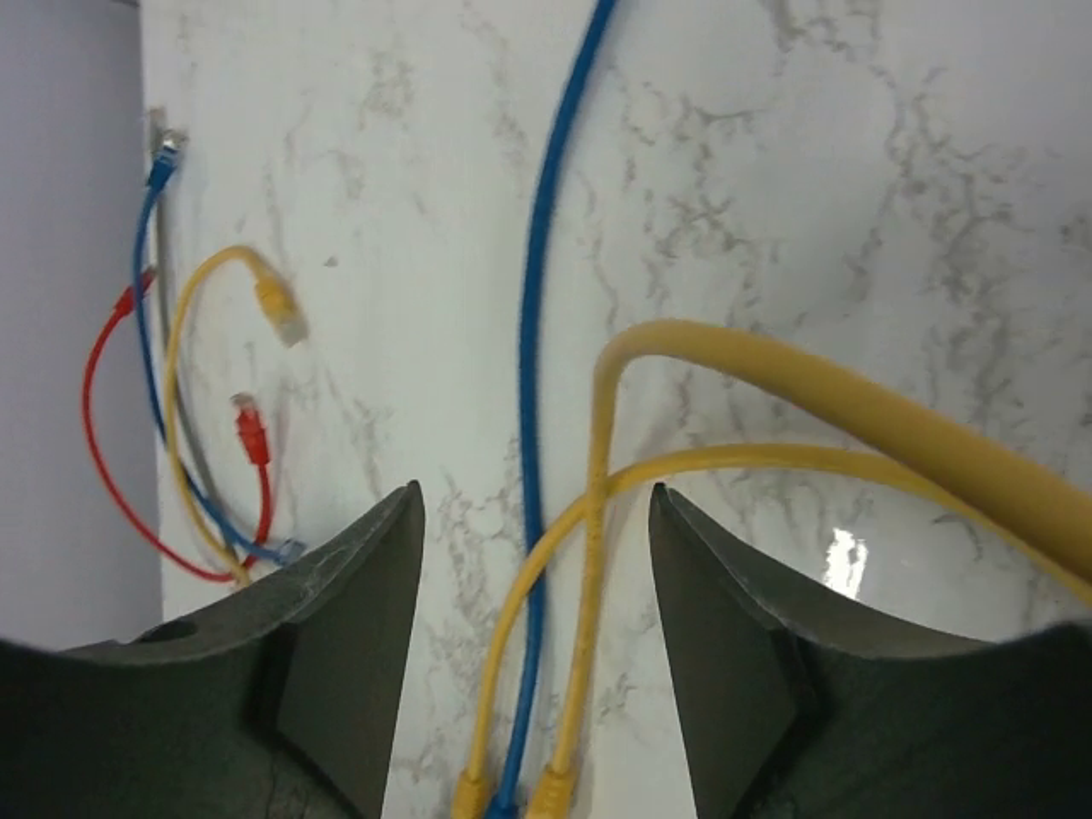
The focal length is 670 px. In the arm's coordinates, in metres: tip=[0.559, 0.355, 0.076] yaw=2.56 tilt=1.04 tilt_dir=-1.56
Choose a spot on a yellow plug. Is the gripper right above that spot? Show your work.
Yellow plug: at (555, 794)
Where the gripper would land: (676, 472)
Error right in the image ≈ -0.047 m
Error up in the image ≈ -0.118 m
Image right, in the arm's axes = (cos(yaw), sin(yaw)) = (cos(2.56), sin(2.56)) = (-0.836, 0.549)
Image up, in the arm's axes = (-sin(yaw), cos(yaw)) = (-0.549, -0.836)
Move = error right × image right + error up × image up = -0.047 × (-0.836, 0.549) + (-0.118) × (-0.549, -0.836) = (0.104, 0.073) m
Goal = tip + move = (0.559, 0.355) + (0.104, 0.073) = (0.663, 0.428) m
Distance to move = √(0.104² + 0.073²) = 0.127 m
Lined up (within 0.02 m)? 0.127 ≥ 0.02, so no
